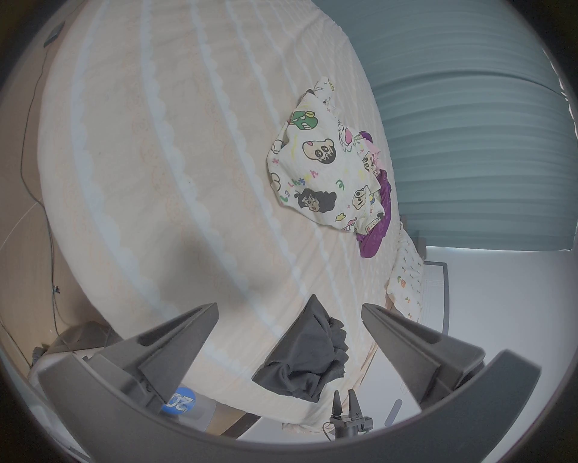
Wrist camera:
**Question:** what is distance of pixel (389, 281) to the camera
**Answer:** 766 millimeters

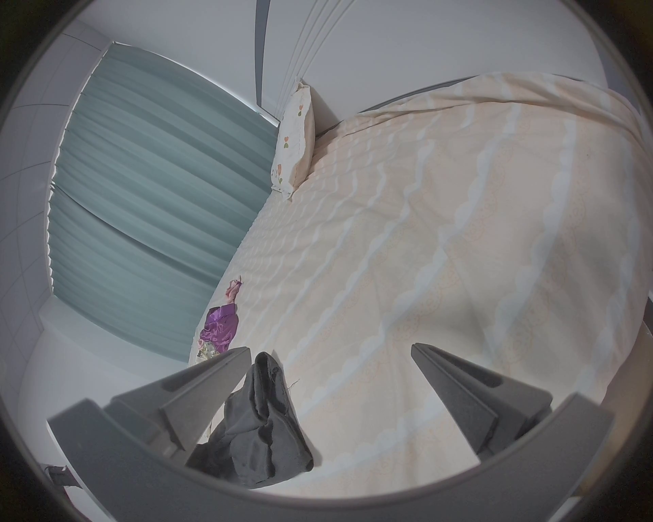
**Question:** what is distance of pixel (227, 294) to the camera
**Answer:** 653 millimeters

